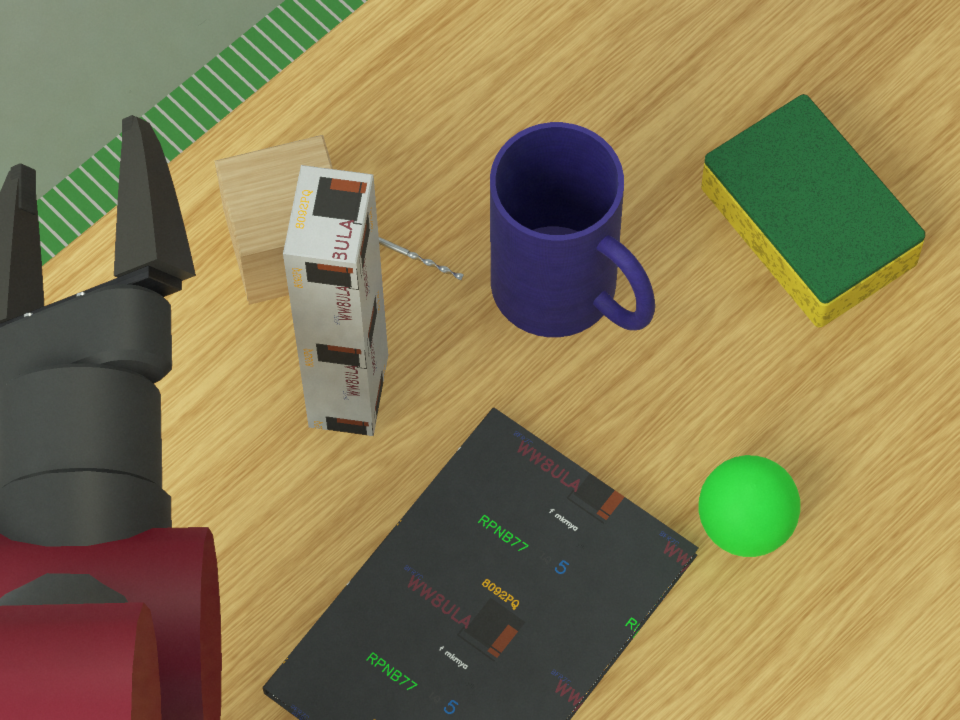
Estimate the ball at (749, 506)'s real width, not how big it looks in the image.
0.05 meters.

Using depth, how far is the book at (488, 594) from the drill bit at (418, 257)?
0.20 meters.

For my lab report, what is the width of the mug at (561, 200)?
0.07 meters.

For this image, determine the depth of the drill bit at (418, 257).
1.61 meters.

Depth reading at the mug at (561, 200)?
1.59 meters.

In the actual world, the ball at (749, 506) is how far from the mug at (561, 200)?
0.21 meters.

